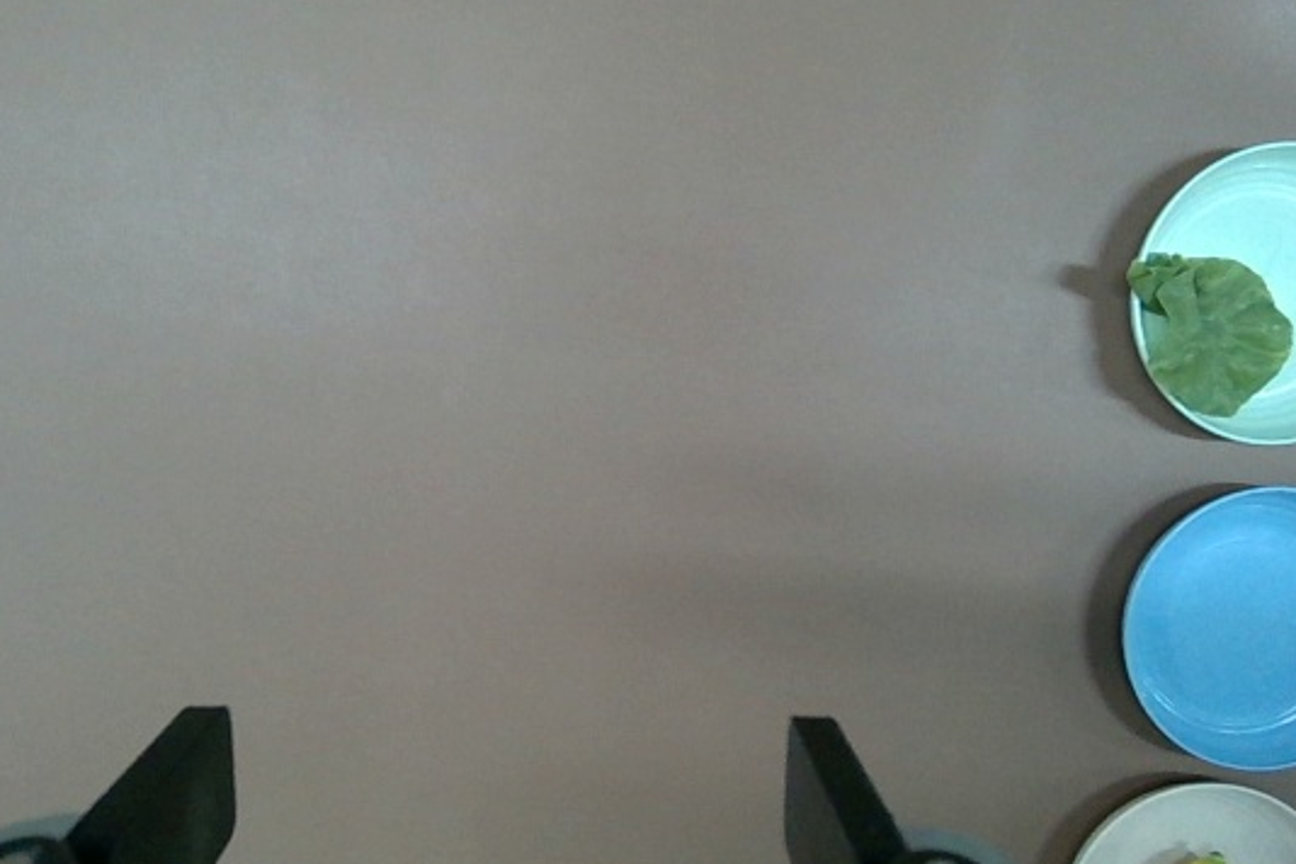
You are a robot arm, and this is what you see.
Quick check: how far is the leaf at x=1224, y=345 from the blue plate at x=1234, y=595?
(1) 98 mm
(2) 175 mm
(2) 175 mm
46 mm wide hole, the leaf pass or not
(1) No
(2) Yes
(1) No
